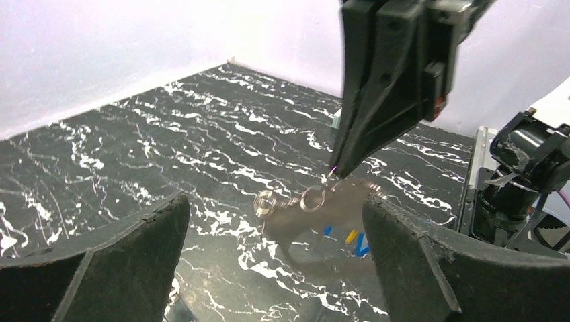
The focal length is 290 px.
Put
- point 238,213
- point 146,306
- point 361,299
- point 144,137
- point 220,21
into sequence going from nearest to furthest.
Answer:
point 146,306 → point 361,299 → point 238,213 → point 144,137 → point 220,21

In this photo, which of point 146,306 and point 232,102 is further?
point 232,102

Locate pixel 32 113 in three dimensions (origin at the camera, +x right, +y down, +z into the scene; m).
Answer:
(-0.467, -0.095, 0.542)

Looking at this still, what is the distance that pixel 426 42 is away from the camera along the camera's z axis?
184 mm

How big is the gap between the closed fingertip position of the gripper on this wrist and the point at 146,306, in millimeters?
73

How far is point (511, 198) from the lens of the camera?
1.359 feet

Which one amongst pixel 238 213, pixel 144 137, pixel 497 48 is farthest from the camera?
pixel 497 48

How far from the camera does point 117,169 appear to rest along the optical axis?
463mm

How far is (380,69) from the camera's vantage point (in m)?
0.189

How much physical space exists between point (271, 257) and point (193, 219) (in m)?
0.120

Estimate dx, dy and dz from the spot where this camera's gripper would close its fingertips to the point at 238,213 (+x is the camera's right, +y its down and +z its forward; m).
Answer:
(-0.055, 0.052, 0.257)

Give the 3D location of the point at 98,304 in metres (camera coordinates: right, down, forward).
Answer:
(-0.048, 0.037, 0.075)

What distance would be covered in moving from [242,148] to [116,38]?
14.91 inches

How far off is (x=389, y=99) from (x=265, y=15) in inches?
28.33

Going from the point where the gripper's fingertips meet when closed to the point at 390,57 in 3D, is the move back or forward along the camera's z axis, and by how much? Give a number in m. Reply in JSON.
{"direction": "forward", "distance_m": 0.031}

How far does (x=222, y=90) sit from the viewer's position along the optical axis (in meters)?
0.743

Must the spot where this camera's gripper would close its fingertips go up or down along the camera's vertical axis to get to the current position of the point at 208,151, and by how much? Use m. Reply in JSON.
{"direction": "up", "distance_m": 0.039}

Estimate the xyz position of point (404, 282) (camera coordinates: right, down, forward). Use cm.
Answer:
(4.3, 4.1, 10.0)

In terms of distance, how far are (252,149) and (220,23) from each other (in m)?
0.508

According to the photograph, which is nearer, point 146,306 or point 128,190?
point 146,306

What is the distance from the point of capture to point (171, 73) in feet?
2.512

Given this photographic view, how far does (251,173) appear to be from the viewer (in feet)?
1.574

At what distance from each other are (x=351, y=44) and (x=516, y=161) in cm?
33.1

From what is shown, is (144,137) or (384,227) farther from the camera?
(144,137)

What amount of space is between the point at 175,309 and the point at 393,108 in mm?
280

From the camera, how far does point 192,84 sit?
75.6 centimetres

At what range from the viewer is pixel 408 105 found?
0.718ft
